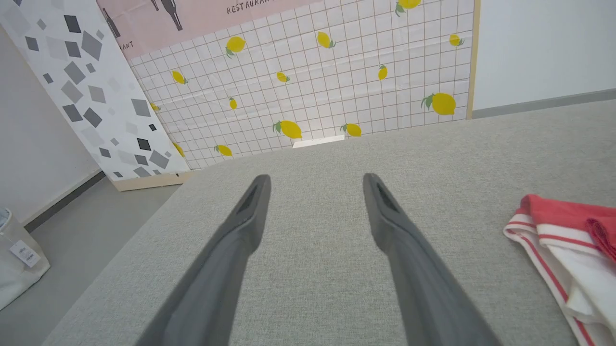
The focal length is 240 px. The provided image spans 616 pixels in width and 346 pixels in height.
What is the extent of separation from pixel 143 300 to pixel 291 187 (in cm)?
22.2

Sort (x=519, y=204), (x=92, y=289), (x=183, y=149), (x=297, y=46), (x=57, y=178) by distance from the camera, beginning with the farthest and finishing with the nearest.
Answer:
1. (x=57, y=178)
2. (x=183, y=149)
3. (x=297, y=46)
4. (x=92, y=289)
5. (x=519, y=204)

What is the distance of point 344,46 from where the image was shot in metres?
0.815

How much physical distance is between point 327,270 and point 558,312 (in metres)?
0.172

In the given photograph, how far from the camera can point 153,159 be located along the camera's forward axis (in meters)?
1.249

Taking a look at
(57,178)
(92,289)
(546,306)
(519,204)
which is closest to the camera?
(546,306)

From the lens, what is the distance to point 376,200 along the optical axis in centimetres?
10.6

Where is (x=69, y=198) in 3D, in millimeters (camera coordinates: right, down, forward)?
(-1602, 230, 1531)

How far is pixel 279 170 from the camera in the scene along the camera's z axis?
0.413 m

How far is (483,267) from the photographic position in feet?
0.606

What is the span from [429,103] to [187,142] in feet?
3.544

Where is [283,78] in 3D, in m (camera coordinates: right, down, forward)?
(-0.085, -0.331, 0.902)

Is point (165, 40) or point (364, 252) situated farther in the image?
point (165, 40)

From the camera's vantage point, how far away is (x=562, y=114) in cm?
35.2

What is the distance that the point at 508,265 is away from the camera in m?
0.181

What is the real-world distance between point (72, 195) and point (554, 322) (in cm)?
225.8

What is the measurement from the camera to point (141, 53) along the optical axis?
918mm

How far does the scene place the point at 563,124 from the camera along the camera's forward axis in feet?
1.054

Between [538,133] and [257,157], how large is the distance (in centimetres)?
46.6

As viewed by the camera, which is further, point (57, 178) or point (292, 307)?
point (57, 178)

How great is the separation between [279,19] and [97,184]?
184.9cm

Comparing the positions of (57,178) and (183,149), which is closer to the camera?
(183,149)

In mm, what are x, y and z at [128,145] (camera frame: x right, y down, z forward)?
(-931, -101, 1215)
